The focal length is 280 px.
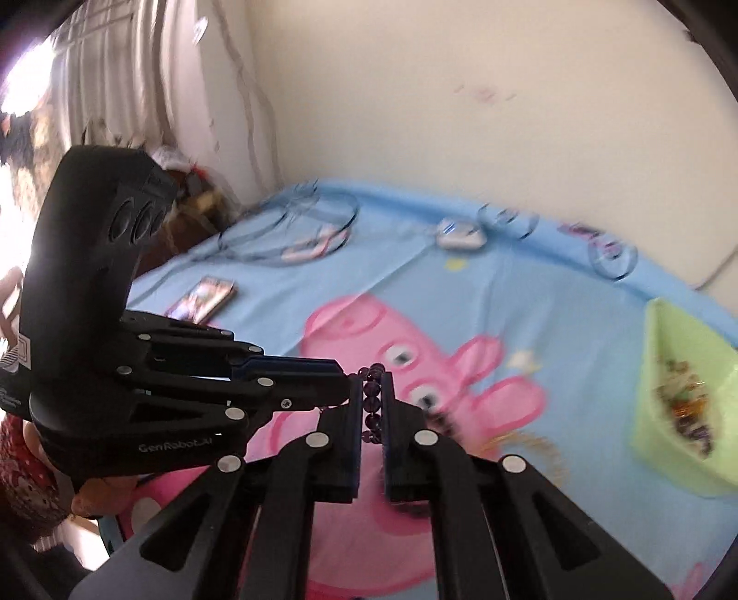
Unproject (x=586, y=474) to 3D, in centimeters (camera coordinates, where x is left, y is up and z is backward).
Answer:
(-13.6, -10.1, -11.9)

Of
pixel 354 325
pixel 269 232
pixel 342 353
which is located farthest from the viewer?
pixel 269 232

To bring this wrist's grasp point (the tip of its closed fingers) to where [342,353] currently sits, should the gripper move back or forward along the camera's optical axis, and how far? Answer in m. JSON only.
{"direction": "forward", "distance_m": 0.098}

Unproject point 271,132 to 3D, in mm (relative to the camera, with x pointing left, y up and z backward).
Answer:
(253, 465, -584)

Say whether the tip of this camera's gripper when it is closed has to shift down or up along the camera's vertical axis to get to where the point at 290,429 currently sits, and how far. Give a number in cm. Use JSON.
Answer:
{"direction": "down", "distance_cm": 4.2}

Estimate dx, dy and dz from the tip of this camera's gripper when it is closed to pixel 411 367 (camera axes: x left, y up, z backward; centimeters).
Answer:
(-2.9, -0.3, -7.9)

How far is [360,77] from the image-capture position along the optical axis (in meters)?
0.364

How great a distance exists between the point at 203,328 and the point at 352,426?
0.109 metres

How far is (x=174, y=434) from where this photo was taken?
0.210 ft

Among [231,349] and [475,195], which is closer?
[231,349]

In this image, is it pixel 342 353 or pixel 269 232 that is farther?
pixel 269 232

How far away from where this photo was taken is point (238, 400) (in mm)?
95

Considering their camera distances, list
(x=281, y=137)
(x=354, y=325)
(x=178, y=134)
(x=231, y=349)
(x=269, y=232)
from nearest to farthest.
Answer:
(x=231, y=349), (x=354, y=325), (x=269, y=232), (x=281, y=137), (x=178, y=134)

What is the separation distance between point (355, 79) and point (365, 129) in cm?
10.3

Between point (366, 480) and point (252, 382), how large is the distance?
92 millimetres

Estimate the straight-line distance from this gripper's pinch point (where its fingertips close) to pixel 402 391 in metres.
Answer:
0.069

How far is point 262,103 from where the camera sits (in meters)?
0.528

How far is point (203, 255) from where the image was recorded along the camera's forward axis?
41.5 cm

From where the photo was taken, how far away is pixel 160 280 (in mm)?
377

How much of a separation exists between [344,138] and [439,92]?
21.8 cm

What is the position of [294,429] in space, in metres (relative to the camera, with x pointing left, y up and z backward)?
(0.052, -0.078, -0.178)

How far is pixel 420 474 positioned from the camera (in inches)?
2.73

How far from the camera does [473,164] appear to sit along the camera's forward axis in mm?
351

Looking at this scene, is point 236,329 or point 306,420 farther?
point 236,329

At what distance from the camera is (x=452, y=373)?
20.0 centimetres

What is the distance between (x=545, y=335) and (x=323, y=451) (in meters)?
0.217

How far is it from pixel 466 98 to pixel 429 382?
0.373 m
